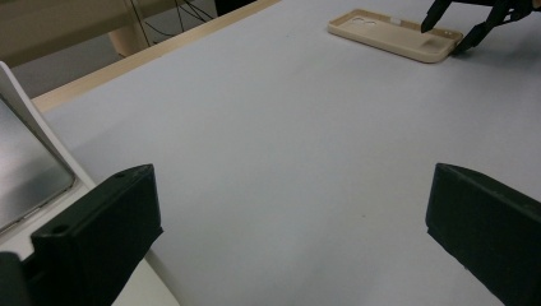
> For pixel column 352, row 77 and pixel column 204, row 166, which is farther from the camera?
pixel column 352, row 77
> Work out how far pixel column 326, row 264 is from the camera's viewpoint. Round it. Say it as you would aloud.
eighteen centimetres
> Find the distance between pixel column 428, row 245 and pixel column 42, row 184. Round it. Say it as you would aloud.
thirty centimetres
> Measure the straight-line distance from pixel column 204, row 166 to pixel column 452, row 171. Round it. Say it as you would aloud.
twenty centimetres
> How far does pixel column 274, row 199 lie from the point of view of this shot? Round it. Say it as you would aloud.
twenty-one centimetres
